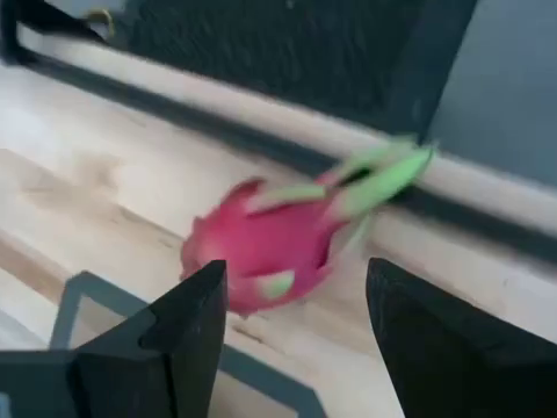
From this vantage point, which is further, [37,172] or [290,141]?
[37,172]

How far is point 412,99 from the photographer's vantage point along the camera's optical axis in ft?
1.733

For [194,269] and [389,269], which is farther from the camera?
[194,269]

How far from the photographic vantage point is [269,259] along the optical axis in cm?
22.6

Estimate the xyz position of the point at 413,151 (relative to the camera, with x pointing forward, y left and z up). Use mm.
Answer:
(233, -83, 35)

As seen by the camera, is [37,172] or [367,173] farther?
[37,172]

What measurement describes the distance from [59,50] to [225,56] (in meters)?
0.300

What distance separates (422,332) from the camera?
7.4cm

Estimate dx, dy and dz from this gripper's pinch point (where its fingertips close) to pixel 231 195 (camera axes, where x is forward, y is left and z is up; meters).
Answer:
(0.138, 0.038, 0.028)

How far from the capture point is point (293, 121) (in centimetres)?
29.9

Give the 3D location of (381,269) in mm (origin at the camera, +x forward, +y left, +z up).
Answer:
(96, -26, -16)

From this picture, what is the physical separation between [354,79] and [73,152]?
1.292 feet

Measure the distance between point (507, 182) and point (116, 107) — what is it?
34.7cm

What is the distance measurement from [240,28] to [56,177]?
15.46 inches

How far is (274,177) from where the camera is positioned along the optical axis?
1.032ft

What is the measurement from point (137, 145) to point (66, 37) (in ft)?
0.492

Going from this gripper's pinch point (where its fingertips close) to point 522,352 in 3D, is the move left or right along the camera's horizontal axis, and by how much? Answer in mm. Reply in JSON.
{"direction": "right", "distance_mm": 31}

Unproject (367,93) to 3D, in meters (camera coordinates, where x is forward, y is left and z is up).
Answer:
(0.550, -0.129, 0.169)

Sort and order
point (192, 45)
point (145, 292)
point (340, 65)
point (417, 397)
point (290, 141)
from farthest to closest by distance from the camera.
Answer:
point (192, 45)
point (340, 65)
point (145, 292)
point (290, 141)
point (417, 397)

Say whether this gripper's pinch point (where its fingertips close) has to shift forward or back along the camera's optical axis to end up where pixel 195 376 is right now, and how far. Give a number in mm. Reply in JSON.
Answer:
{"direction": "back", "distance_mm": 38}

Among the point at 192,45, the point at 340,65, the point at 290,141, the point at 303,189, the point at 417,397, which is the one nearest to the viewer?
the point at 417,397

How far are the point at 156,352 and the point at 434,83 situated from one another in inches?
21.85

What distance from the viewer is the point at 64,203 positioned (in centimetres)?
39.0

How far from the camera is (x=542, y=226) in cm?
24.1

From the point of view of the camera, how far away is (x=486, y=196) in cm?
25.2

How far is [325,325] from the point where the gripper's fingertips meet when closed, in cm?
20.6

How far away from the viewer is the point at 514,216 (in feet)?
0.808
